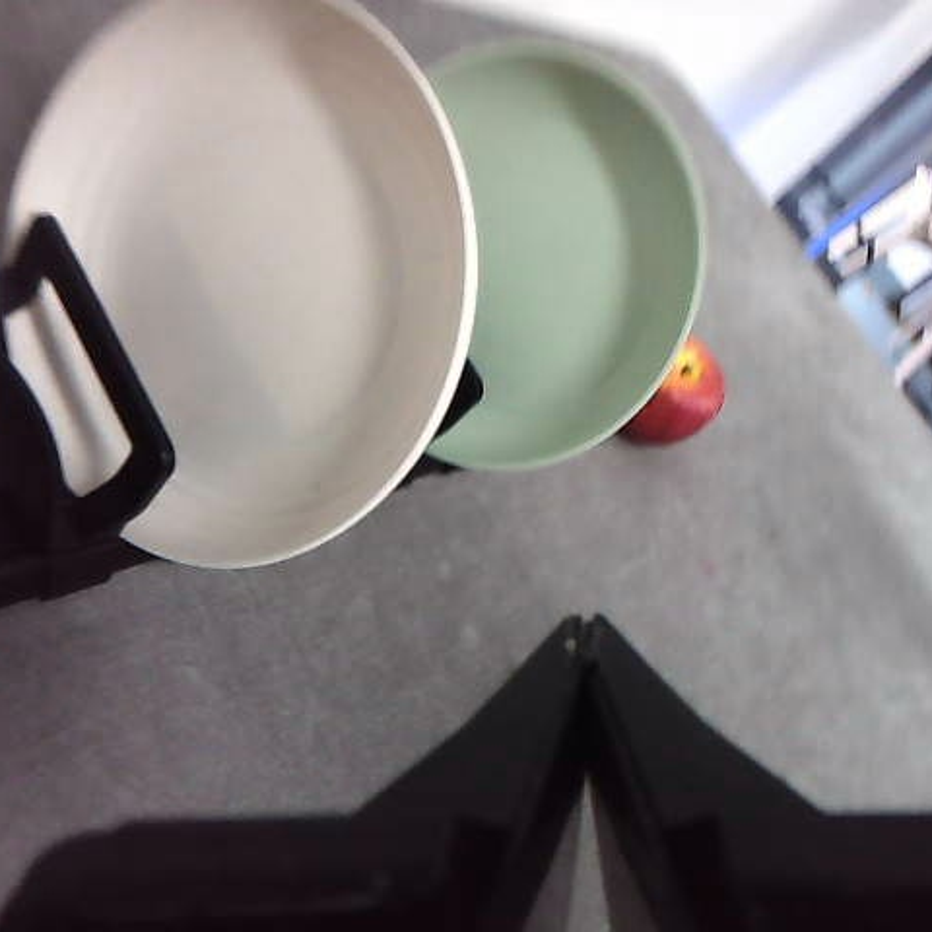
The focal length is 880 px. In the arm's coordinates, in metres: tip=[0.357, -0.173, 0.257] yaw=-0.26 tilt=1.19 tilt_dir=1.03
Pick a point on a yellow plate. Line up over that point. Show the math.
Yellow plate: at (239, 294)
Going straight down, the gripper lands: below the picture
Error right in the picture ≈ -0.057 m
Error up in the picture ≈ 0.205 m
Picture right, in the arm's axes = (cos(yaw), sin(yaw)) = (cos(-0.26), sin(-0.26)) = (0.966, -0.257)
Picture up, in the arm's axes = (-sin(yaw), cos(yaw)) = (0.257, 0.966)
Move = error right · picture right + error up · picture up = -0.057 · (0.966, -0.257) + 0.205 · (0.257, 0.966) = (-0.002, 0.213) m
Goal = tip + move = (0.357, -0.173) + (-0.002, 0.213) = (0.355, 0.040) m
Distance to move = √((-0.002)² + 0.213²) = 0.213 m
Already lined up (within 0.02 m)? 0.213 ≥ 0.02, so no
